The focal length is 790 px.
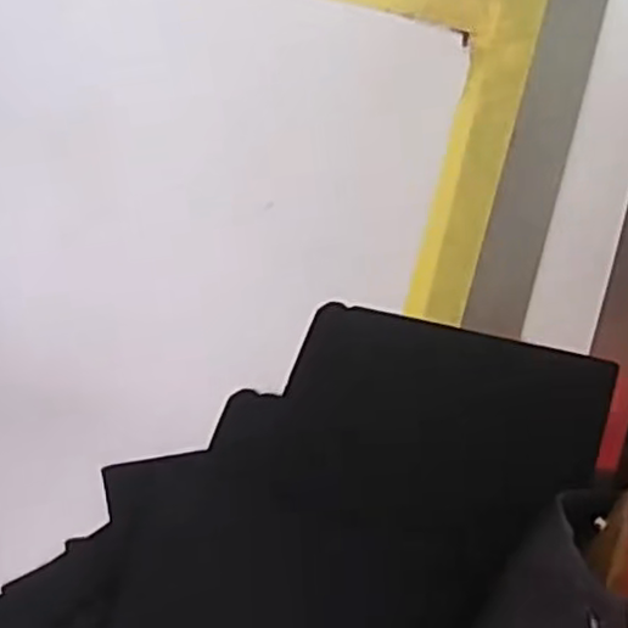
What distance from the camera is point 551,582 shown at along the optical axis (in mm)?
254

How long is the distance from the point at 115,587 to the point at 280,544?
0.239 ft

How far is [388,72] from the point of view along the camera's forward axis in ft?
1.13

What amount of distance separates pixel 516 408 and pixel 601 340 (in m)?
0.04

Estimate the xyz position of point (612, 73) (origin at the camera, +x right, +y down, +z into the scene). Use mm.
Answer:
(117, -93, 343)

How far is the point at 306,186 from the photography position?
1.115 ft

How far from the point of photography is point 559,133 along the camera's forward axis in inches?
13.45

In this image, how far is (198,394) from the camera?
0.33 metres

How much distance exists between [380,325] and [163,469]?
4.33 inches

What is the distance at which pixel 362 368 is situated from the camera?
1.107 feet

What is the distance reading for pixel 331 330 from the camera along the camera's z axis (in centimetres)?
33.7

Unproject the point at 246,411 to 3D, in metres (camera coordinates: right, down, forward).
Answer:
(-0.029, 0.042, 0.333)

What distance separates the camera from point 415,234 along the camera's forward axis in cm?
34.0

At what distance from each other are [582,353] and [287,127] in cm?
15.3

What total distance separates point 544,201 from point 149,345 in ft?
0.57

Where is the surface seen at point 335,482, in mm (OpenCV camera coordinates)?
(9, 73, 337)

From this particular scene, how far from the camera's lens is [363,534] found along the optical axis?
33.6 centimetres

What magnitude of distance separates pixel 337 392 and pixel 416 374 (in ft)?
0.11
